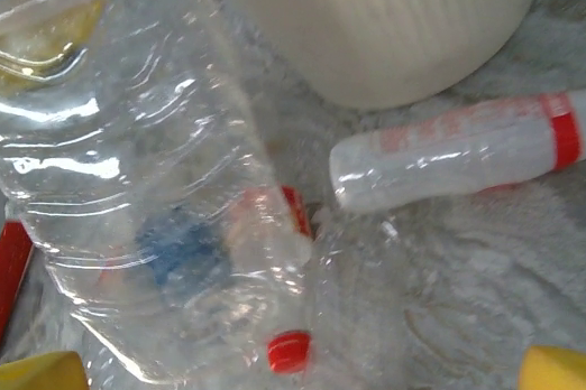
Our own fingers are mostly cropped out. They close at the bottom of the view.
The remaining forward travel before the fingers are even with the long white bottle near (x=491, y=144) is 17.3 centimeters.
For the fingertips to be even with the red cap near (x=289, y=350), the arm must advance 13.9 centimeters.
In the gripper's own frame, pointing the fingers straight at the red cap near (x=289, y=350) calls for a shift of 0.7 centimeters left and 12.6 centimeters down.
